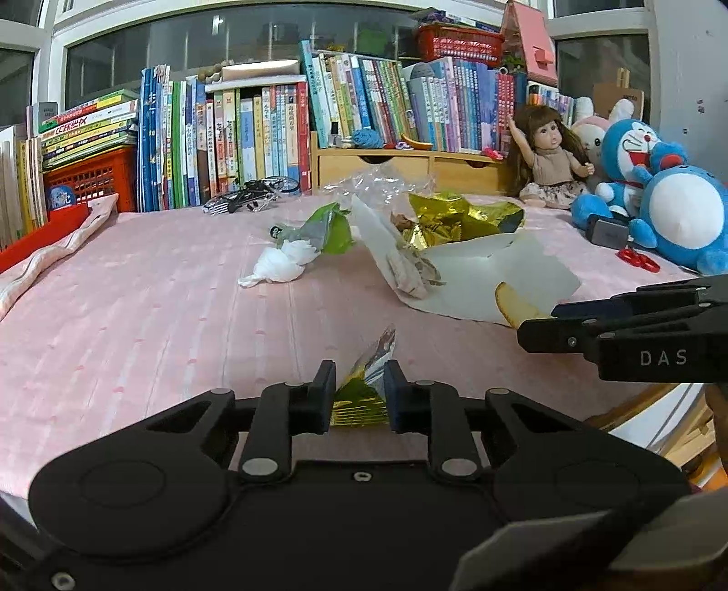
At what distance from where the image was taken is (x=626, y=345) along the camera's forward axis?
0.102 metres

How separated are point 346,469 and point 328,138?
689 millimetres

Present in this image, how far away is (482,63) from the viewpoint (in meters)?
0.645

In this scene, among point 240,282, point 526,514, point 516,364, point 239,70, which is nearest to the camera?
point 526,514

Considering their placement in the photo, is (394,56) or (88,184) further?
(394,56)

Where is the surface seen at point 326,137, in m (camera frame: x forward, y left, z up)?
(0.653, 0.072, 0.306)

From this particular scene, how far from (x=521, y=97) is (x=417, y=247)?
0.628m

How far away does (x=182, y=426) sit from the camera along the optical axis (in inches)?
3.00

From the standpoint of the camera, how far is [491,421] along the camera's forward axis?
0.275ft

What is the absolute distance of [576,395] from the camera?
16.3 cm

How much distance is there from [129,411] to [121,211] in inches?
21.94

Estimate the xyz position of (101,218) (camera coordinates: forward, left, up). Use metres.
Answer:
(0.437, 0.433, 0.114)

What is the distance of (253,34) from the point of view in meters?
0.703

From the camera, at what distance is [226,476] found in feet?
0.179

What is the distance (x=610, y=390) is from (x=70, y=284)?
1.605 ft

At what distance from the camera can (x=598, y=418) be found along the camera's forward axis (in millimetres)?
150

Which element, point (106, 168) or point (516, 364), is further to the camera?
point (106, 168)

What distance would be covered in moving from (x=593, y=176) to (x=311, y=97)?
61.6 cm

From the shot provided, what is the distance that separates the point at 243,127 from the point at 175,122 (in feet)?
0.470

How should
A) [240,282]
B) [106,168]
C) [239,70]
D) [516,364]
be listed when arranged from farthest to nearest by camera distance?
1. [239,70]
2. [106,168]
3. [240,282]
4. [516,364]

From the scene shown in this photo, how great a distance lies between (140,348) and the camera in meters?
0.191

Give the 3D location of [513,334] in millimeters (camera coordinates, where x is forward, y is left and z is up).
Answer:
(221, -107, -34)
